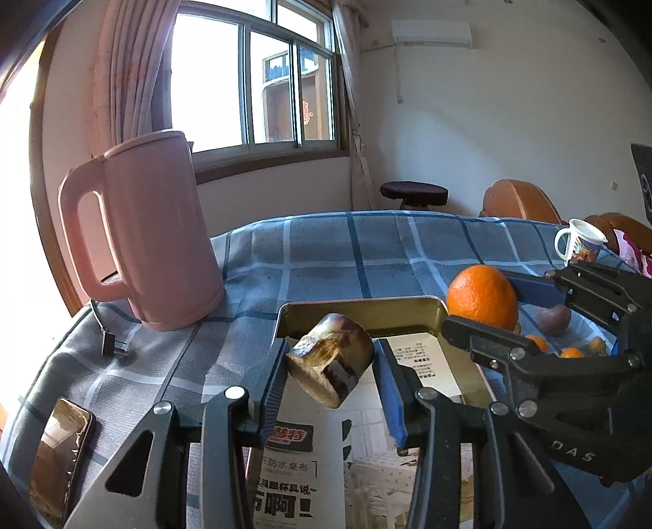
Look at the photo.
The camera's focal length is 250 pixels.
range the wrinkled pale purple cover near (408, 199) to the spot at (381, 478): not in the image
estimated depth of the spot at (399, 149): 2233 millimetres
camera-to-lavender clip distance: no lavender clip in this image
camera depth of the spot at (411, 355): 214 millimetres
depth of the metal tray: 228 millimetres
